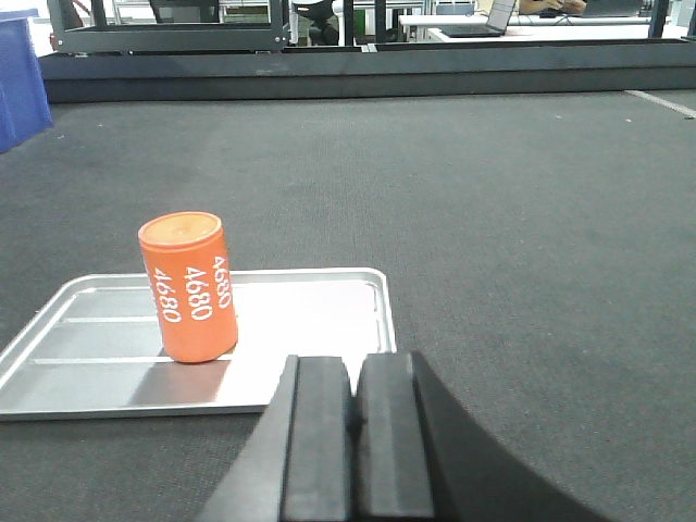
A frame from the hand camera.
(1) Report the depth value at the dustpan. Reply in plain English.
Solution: I don't see any dustpan in this image.
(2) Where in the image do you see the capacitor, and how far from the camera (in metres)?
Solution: <189, 286>, 0.301 m
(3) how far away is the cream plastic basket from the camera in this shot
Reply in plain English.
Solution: I don't see the cream plastic basket anywhere in the frame.
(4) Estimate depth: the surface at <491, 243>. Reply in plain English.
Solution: Close to 0.465 m.
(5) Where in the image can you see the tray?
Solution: <315, 325>
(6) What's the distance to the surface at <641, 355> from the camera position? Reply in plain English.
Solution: Depth: 0.330 m.
